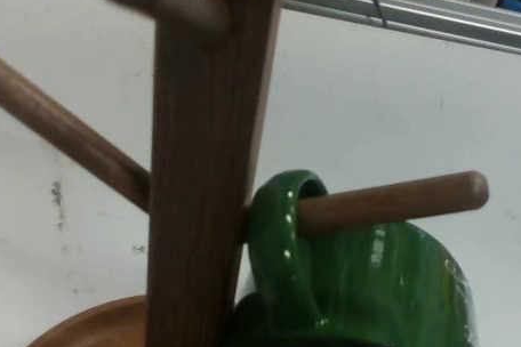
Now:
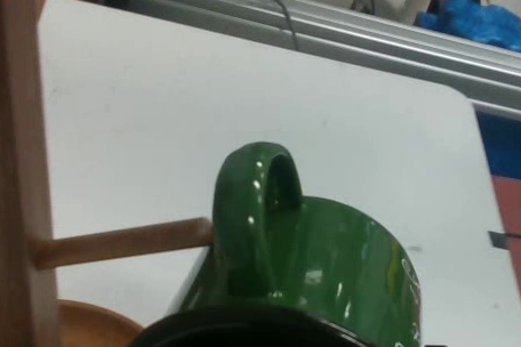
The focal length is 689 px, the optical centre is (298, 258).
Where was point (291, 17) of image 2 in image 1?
[381, 3]
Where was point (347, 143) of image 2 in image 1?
[470, 125]
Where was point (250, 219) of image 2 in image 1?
moved
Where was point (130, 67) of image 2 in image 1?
hidden
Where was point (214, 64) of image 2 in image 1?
[316, 47]
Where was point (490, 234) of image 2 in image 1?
out of view
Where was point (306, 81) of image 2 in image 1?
[416, 63]
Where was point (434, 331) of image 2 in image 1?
out of view
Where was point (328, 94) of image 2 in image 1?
[440, 75]
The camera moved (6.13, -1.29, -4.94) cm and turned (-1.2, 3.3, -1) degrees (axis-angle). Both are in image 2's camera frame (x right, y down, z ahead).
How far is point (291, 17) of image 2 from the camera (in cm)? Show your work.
Match in image 1: (381, 3)
Lens distortion: small
Without the rotation = (381, 3) rotated by (1.2, -3.3, 1) degrees = (346, -11)
Shift in x = 346 − 291 = 55 px
Pixels from centre = 346 − 298 = 48 px
Depth = (focal length × move right − pixels from centre × move ahead) / shift = (689 × 6.13 − 48 × (-4.94)) / 55 = (4223.57 − (-237.12)) / 55 = 4460.69 / 55 = 81.1 cm
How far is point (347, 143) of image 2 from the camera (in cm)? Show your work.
Match in image 1: (470, 125)
Lens distortion: small
Without the rotation = (470, 125) rotated by (1.2, -3.3, 1) degrees = (431, 114)
Shift in x = 431 − 347 = 84 px
Pixels from centre = 431 − 298 = 133 px
Depth = (focal length × move right − pixels from centre × move ahead) / shift = (689 × 6.13 − 133 × (-4.94)) / 84 = (4223.57 − (-657.02)) / 84 = 4880.59 / 84 = 58.1 cm
